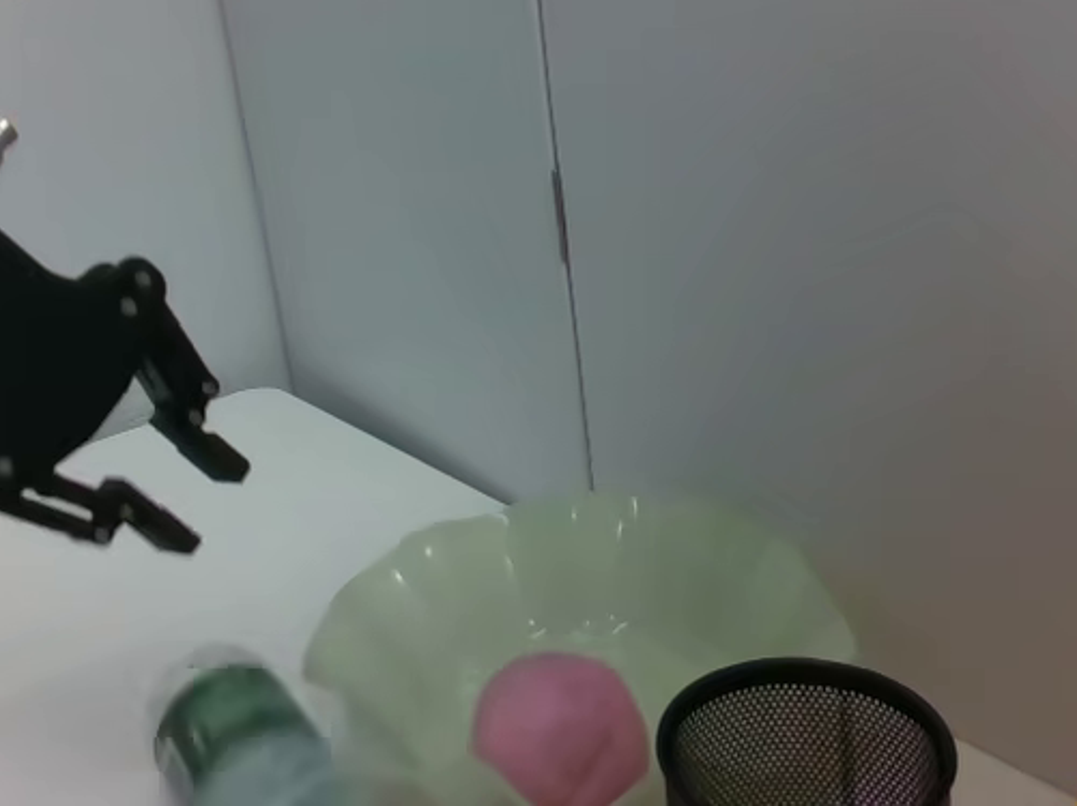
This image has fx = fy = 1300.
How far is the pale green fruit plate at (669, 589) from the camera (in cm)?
55.7
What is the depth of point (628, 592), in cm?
60.8
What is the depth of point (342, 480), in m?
0.82
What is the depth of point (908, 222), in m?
0.46
